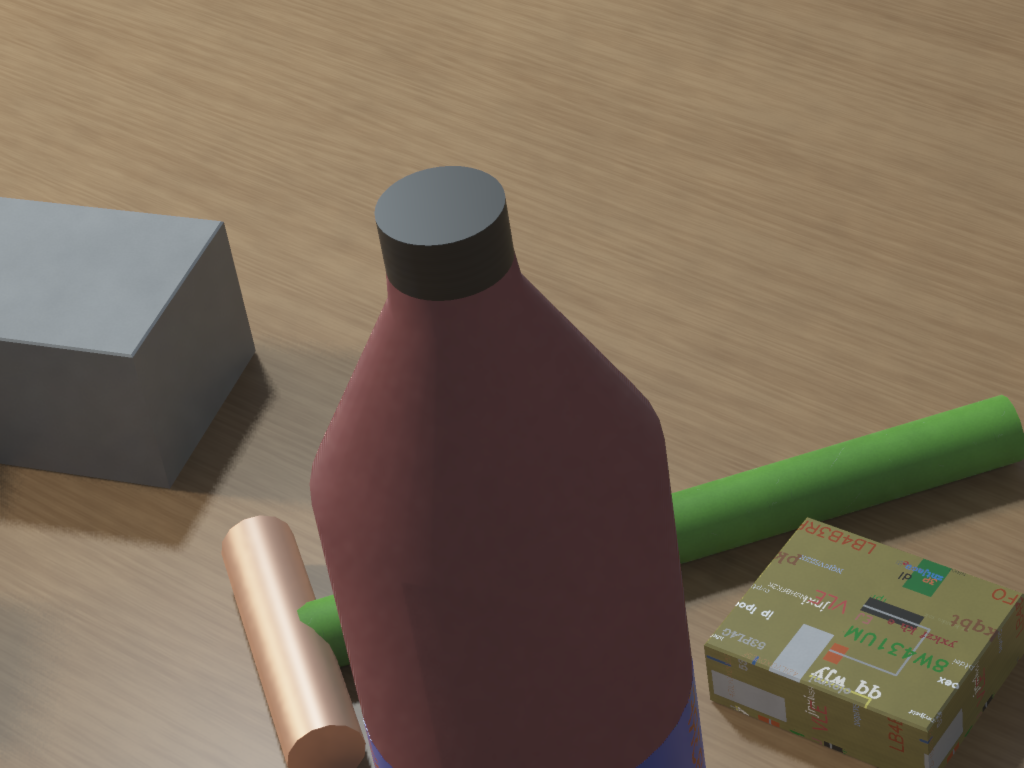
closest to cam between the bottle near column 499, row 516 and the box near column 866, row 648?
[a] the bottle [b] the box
[a] the bottle
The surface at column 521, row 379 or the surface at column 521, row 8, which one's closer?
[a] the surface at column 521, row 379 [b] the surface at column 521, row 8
[a] the surface at column 521, row 379
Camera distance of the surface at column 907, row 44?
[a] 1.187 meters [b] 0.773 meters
[a] 1.187 meters
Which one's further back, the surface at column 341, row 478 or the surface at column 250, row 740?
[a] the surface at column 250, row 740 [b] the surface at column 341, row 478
[a] the surface at column 250, row 740
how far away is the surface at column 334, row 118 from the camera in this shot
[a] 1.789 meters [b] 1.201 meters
[b] 1.201 meters
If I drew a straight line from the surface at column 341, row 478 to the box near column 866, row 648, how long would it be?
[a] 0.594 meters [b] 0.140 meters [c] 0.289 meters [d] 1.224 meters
[c] 0.289 meters
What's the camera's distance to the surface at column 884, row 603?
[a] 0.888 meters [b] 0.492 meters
[a] 0.888 meters
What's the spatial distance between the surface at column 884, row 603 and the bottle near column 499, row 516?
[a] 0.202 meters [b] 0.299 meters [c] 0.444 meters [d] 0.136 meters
[b] 0.299 meters
